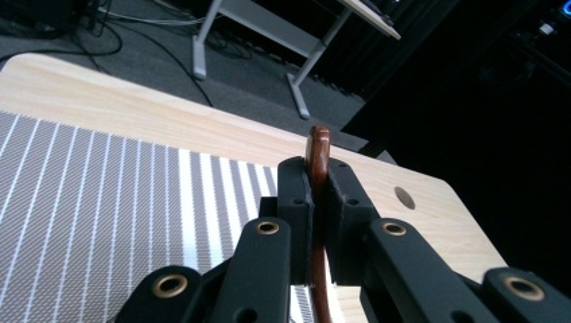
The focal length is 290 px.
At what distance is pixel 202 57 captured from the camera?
1680 mm

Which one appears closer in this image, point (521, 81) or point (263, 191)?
point (263, 191)

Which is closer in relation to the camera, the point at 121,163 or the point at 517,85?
the point at 121,163

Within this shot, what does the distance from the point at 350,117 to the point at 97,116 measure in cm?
228.9

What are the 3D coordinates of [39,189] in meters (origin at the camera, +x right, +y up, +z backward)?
(-0.175, -0.019, -0.206)

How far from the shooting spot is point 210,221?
26.7cm

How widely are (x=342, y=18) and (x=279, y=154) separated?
168.0 cm

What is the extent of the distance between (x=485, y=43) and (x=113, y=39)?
1760 mm

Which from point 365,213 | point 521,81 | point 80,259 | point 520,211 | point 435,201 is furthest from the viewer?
point 521,81

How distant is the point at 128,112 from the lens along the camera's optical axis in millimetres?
296

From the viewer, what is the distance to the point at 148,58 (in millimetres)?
1460

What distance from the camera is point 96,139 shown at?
0.256 meters

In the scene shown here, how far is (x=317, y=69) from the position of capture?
2475 mm

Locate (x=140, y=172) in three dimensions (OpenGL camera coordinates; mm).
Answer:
(-129, -10, -260)

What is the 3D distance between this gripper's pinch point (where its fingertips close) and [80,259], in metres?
0.176

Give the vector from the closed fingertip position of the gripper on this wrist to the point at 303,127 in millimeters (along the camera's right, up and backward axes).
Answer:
(106, 229, -1759)

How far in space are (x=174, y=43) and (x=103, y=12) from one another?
0.362 m

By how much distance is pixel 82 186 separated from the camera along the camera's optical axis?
22.4 cm

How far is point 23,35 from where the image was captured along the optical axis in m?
1.117

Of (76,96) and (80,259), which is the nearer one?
(80,259)

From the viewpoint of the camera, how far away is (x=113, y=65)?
1.296m

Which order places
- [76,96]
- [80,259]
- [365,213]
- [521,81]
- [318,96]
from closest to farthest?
[365,213] → [80,259] → [76,96] → [521,81] → [318,96]

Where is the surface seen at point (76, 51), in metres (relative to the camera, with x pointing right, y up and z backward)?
(-0.880, 0.462, -1.216)

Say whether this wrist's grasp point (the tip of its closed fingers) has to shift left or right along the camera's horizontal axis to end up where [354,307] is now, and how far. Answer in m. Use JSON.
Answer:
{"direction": "right", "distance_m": 0.061}

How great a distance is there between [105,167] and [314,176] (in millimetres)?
219

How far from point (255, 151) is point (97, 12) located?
1.419 meters

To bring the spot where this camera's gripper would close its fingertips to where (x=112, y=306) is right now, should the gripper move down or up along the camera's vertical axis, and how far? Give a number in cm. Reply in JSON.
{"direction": "down", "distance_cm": 8.5}
